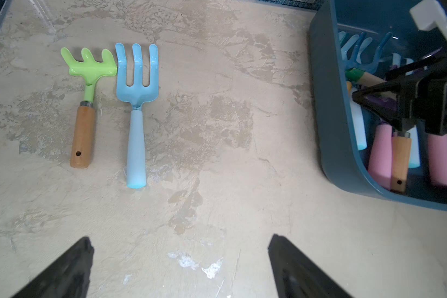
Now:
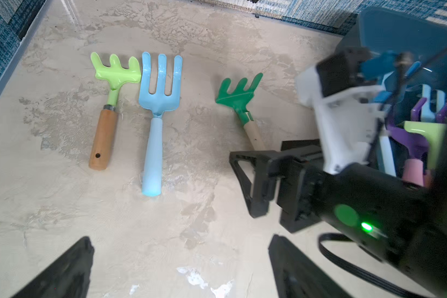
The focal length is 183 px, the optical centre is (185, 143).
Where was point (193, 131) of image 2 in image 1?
[174, 120]
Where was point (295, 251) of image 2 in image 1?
on the gripper
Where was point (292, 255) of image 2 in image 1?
on the gripper
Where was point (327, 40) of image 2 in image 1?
[301, 16]
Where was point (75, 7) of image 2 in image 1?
[40, 0]
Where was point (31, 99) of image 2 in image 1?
[3, 102]
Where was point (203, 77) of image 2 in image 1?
[181, 64]
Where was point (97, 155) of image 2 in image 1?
[78, 153]
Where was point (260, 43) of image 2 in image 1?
[236, 25]
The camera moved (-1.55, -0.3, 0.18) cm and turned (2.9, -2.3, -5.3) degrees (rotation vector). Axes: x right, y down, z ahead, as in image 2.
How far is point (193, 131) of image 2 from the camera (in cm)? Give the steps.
In image 1: (174, 120)
Lens distortion: small
Corrected for the turn = (174, 120) rotated by (-2.9, 2.3, 5.3) degrees = (183, 129)
Disparity in x = 183 - 193 = -10 px
Pixels from centre = 183 - 185 = -2 px
Depth = (focal length · move right - pixels from centre · move ahead) / disparity = (183 · (-1.55) - (-2) · 0.18) / (-10) = (-283.65 - (-0.36)) / (-10) = -283.29 / (-10) = 28.3 cm
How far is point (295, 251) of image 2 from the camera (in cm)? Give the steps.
In image 1: it moves with the camera, so can't triangulate
Depth ≈ 8.1 cm
